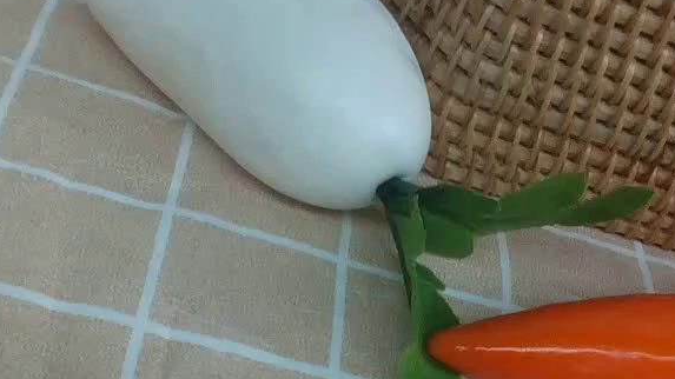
The point at <67, 228> appears at a camera distance of 272 mm.
The distance from the camera to the point at <182, 130> is 319 mm.
The real-world distance between the point at <182, 130> and the point at <474, 81> is approximately 88 mm.
Relative to the camera, the point at <474, 81> sits at a depth of 293 mm.
Relative to the camera, the point at <500, 292> sits at a depth of 312 mm.
Along the camera's viewing axis, the point at <517, 292> is 315 mm out.
